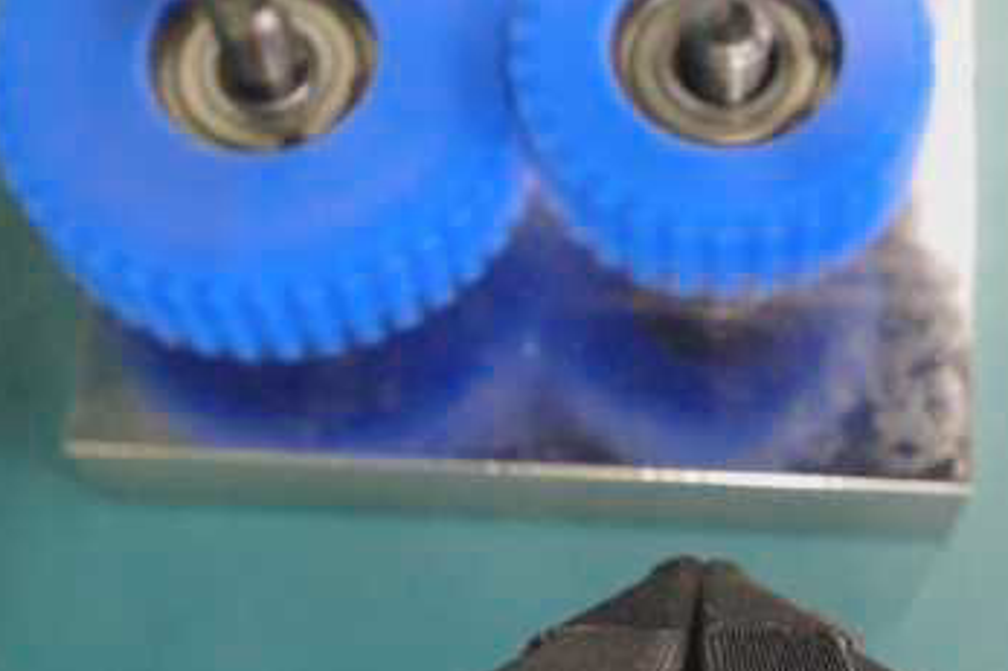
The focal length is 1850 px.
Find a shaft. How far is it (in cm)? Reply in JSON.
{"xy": [727, 56], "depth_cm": 26.1}
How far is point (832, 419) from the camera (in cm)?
30.6
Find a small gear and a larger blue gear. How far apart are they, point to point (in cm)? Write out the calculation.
Small gear: pixel (602, 164), depth ≈ 25.6 cm
Larger blue gear: pixel (103, 187), depth ≈ 26.0 cm
Gap in the image plane ≈ 7.1 cm
Depth gap = 26.0 − 25.6 = 0.4 cm
Total distance = √(gap in the image plane² + depth gap²) = √(7.1² + 0.4²) = 7.1 cm
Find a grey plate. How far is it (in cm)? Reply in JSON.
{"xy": [515, 474], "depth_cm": 30.0}
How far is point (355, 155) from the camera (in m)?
0.264
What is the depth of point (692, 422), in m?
0.304
